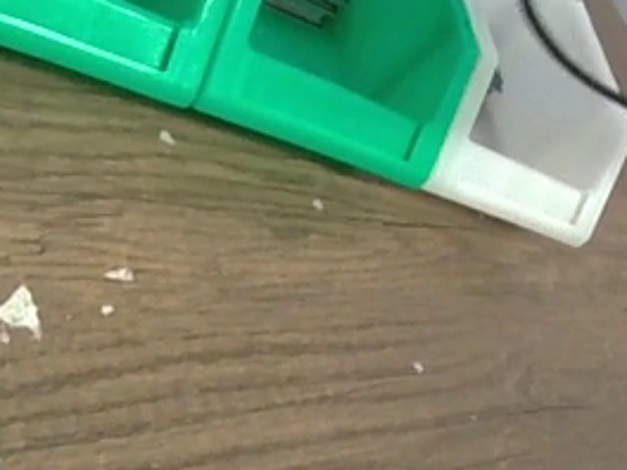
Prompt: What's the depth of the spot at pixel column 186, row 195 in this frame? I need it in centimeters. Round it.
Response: Somewhere near 38 cm.

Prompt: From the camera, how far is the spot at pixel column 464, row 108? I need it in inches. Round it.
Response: 17 in, roughly.

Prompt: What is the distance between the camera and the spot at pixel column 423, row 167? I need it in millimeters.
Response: Somewhere near 423 mm.

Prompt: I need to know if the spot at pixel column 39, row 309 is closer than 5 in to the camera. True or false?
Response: false

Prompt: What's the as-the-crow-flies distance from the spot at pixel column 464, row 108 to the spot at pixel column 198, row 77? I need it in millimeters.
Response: The distance is about 127 mm.

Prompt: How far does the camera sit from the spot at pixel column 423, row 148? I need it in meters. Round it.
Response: About 0.42 m.

